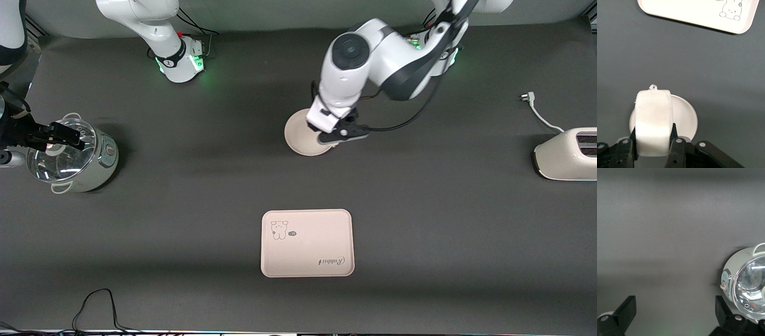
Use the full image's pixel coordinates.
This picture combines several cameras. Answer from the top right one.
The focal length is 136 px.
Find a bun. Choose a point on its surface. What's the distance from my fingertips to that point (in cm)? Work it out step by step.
Where the fingertips would meet: at (656, 136), depth ≈ 16.4 cm
Bun: at (653, 120), depth ≈ 13.9 cm
Forward = object depth - fingertip depth = 13.9 - 16.4 = -2.5 cm
Right of the fingertips ≈ -0.1 cm
Down from the fingertips ≈ -2.6 cm
Distance = √(forward² + right² + down²) = √((-2.5)² + (-0.1)² + (-2.6)²) = 3.6 cm
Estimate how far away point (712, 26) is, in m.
0.36
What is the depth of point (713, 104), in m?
0.42
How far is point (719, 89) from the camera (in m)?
0.41
